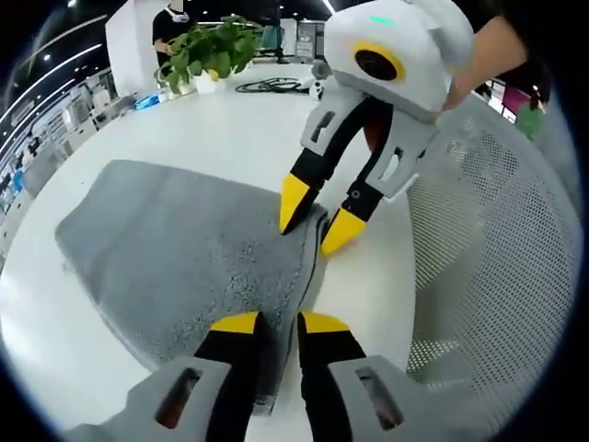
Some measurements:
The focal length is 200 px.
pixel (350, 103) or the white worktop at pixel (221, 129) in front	pixel (350, 103)
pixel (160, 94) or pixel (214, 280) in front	pixel (214, 280)
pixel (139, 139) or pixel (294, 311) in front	pixel (294, 311)
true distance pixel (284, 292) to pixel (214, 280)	2.0 in
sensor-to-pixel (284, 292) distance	5.1 in
